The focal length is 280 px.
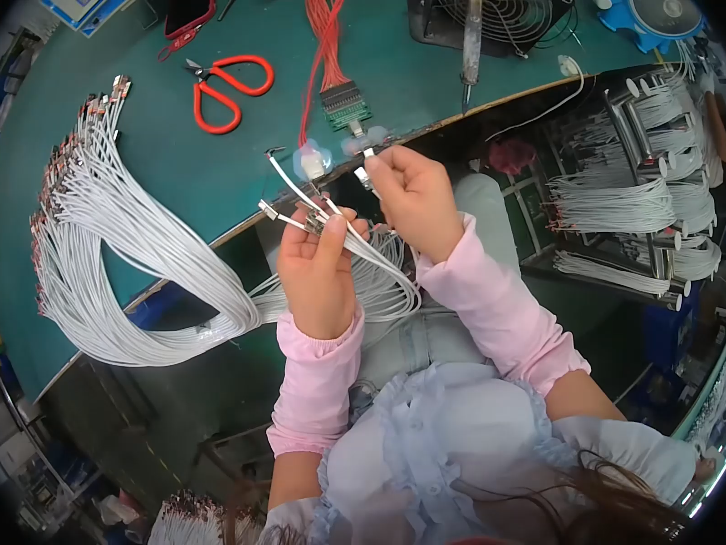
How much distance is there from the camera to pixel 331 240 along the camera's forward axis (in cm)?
21.9

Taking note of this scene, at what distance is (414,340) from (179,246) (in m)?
0.297

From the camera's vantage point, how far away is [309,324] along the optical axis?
0.226 metres

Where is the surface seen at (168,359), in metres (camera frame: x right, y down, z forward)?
(-0.285, 0.131, 0.323)

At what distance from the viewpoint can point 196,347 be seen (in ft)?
1.135

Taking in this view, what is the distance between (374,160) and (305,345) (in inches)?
6.43

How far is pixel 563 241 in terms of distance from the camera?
1021 mm

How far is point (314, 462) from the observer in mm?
250

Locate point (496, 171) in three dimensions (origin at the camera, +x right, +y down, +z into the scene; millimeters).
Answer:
(537, -397, 969)

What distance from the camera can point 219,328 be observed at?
0.359 meters

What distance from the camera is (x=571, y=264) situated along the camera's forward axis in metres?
0.697

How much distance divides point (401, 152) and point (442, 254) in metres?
0.090

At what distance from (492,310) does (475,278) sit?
48mm

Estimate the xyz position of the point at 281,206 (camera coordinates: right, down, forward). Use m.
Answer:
(-0.074, -0.060, 0.241)

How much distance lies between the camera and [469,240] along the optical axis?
21.5 cm

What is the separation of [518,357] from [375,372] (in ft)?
0.608

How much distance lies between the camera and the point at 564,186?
2.321 feet

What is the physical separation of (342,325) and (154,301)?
3.148 feet
